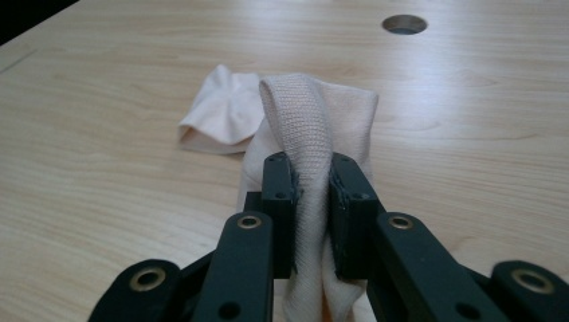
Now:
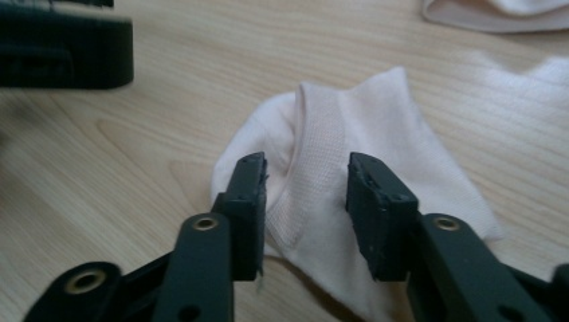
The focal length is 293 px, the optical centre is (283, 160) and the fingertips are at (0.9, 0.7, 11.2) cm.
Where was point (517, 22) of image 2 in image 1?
[231, 147]
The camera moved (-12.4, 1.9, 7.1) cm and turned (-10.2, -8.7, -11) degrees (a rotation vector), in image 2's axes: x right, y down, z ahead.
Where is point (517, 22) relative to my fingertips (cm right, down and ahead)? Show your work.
Match in image 1: (231, 147)
Lens distortion: small
Without the rotation = (231, 147) rotated by (10.2, 8.7, 11) degrees = (284, 89)
Shift in x = 284 - 517 = -233 px
Pixels from centre = 284 - 283 = 1 px
Depth = (focal length × move right - pixels from centre × move ahead) / shift = (293 × (-12.4) - 1 × 7.1) / (-233) = (-3633.2 - 7.1) / (-233) = -3640.3 / (-233) = 15.6 cm
Right of the camera ≈ 12.6 cm
Down from the camera ≈ -7.5 cm
From the fingertips = (right, down, depth) - fingertips = (12.6, -7.5, 15.6) - (0.9, 0.7, 11.2) = (11.7, -8.2, 4.4) cm
Is that point where the fingertips would close? no
